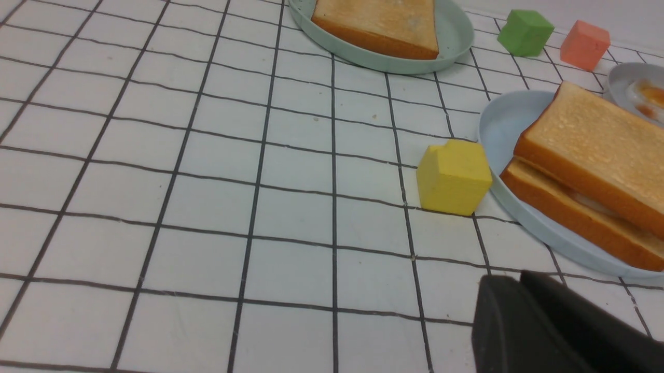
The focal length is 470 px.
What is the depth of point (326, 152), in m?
0.340
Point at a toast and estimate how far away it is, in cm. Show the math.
Location: (388, 26)
Edge pixels: (324, 29), (434, 29)
Size in the image = 434 - 324 = 110 px
Actual size ≈ 11.2 cm
Distance = focal length * actual size / size in the image = 470 * 11.2 / 110 = 47.9 cm
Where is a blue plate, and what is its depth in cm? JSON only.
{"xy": [515, 109], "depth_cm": 42.2}
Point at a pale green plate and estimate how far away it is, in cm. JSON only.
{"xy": [455, 32], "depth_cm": 50.9}
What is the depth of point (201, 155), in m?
0.306
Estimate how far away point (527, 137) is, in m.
0.328
